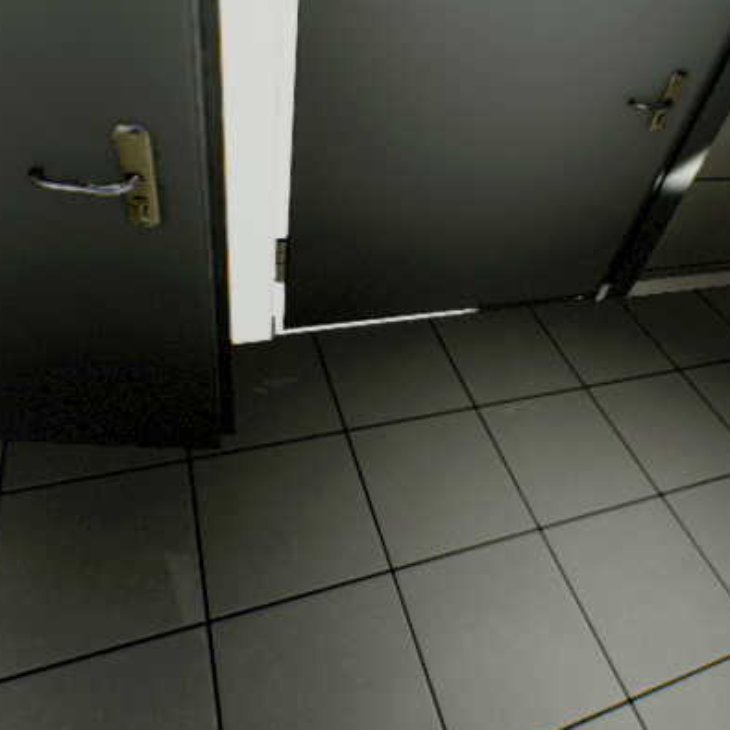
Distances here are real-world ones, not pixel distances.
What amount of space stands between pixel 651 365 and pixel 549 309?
19.6 inches

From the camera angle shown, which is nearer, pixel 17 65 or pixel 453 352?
pixel 17 65

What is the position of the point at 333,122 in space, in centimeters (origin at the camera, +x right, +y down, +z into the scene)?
(-9, -72, 172)

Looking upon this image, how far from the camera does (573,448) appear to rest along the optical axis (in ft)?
6.95

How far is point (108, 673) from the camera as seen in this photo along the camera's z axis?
59.4 inches

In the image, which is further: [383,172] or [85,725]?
[383,172]

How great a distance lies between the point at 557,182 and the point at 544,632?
5.00 feet

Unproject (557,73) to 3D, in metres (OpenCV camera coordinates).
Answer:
(0.62, -0.94, 1.79)

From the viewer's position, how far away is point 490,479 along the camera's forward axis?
1988 millimetres

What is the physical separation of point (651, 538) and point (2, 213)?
2005 mm

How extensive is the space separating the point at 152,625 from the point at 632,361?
6.63ft

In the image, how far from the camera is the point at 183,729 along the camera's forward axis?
145 cm

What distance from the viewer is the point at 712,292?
114 inches

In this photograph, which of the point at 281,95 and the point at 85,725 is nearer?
the point at 85,725

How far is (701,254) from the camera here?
8.99 ft

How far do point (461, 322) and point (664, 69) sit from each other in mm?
1206

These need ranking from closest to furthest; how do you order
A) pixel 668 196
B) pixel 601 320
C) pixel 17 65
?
pixel 17 65
pixel 668 196
pixel 601 320

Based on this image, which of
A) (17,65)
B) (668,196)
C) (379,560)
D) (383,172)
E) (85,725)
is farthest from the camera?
(668,196)

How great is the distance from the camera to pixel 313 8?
1.47 m

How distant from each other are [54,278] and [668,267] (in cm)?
258

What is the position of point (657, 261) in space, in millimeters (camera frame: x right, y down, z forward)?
(1402, -500, 2681)

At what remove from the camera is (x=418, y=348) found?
2369 millimetres

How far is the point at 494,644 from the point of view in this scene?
1636 millimetres
